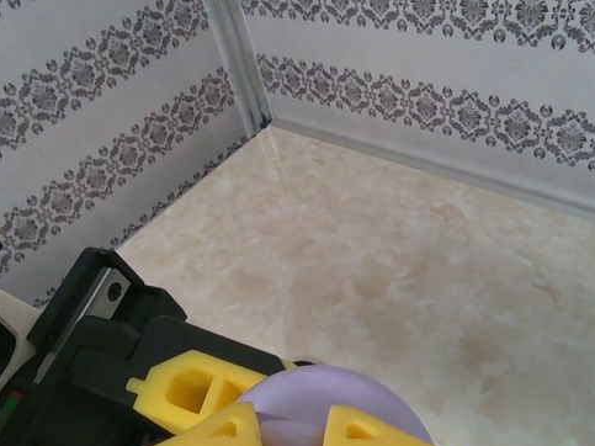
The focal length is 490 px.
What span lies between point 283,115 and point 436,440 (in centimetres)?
60.9

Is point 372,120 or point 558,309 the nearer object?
point 558,309

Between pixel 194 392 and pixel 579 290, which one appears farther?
pixel 579 290

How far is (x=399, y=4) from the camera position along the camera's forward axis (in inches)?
22.81

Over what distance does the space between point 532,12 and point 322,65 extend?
1.015 ft

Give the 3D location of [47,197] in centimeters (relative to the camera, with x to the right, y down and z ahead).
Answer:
(-34.5, -3.5, 66.4)

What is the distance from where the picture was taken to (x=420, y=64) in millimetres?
613

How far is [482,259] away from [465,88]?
0.685 ft

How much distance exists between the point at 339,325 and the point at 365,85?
35.7cm

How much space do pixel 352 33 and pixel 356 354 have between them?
1.372 feet

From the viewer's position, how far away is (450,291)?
51.3 cm

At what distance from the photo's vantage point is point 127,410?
0.414 feet

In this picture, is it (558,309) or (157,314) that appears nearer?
(157,314)

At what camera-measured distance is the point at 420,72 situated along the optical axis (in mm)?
619

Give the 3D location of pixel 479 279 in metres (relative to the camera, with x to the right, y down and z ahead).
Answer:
(0.195, 0.060, 0.516)

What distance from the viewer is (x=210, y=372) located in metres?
0.12

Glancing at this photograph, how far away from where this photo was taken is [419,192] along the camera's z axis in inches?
25.01

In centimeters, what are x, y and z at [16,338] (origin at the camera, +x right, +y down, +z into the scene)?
(-6.3, 2.6, 10.6)

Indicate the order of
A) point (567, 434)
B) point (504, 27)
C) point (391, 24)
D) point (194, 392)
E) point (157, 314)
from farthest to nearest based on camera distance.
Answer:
point (391, 24) > point (504, 27) > point (567, 434) > point (157, 314) > point (194, 392)

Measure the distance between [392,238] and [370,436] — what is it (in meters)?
0.52

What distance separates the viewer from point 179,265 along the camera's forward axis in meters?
0.64

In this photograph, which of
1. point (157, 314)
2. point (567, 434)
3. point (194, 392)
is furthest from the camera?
point (567, 434)

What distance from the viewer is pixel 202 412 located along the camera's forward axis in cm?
11.8
